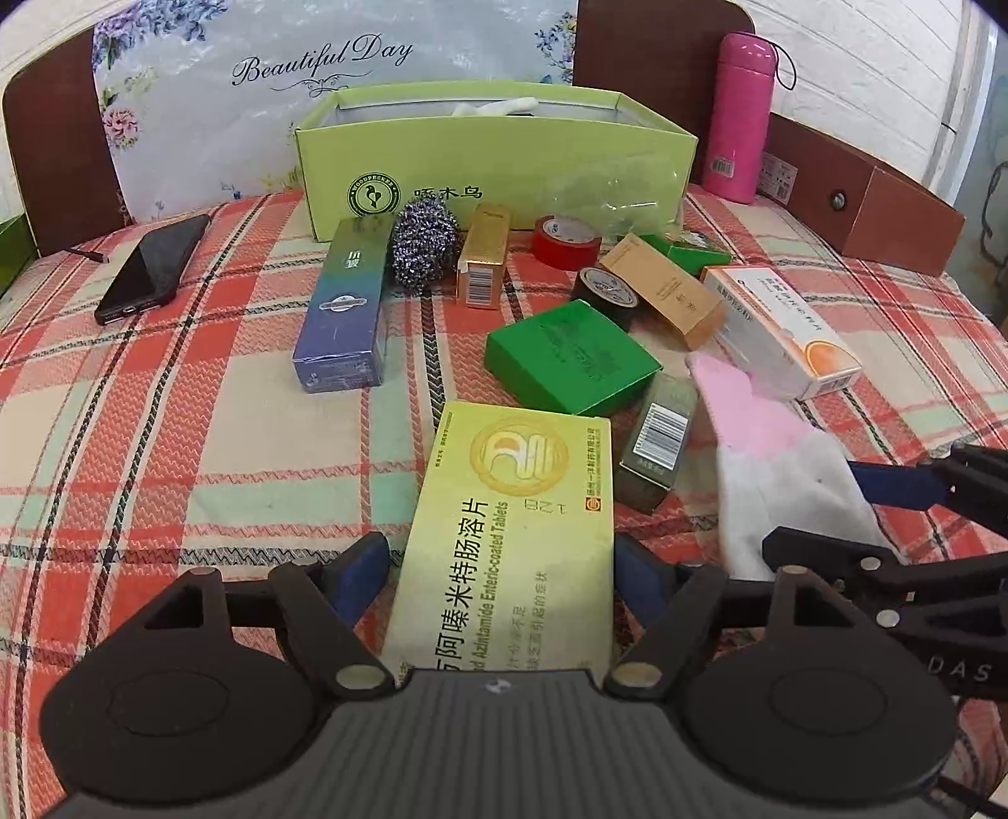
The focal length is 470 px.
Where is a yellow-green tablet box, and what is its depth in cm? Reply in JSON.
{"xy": [514, 523], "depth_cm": 14.2}
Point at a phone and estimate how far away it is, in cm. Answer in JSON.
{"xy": [152, 268], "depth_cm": 27.2}
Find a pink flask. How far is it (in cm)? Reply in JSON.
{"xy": [738, 120], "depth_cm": 35.7}
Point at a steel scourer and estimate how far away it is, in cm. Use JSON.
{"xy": [424, 243], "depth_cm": 24.7}
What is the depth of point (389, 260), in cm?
26.0
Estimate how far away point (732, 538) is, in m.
0.155
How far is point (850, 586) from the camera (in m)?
0.110
